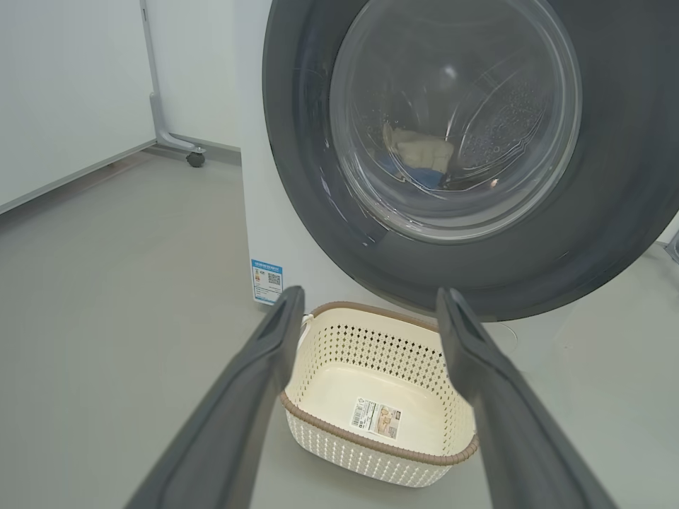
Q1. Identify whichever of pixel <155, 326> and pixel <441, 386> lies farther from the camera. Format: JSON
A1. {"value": "pixel <155, 326>"}

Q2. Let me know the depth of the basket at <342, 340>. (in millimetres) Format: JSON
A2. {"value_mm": 648}

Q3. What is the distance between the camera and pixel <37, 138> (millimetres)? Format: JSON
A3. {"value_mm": 989}

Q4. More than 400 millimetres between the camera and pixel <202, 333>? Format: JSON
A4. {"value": true}

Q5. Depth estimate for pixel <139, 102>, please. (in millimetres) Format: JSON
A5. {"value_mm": 1289}

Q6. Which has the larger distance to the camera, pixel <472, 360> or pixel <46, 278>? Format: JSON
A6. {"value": "pixel <46, 278>"}

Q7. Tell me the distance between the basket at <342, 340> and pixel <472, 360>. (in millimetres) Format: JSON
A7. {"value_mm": 589}

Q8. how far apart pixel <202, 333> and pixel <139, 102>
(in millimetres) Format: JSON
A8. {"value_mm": 1007}

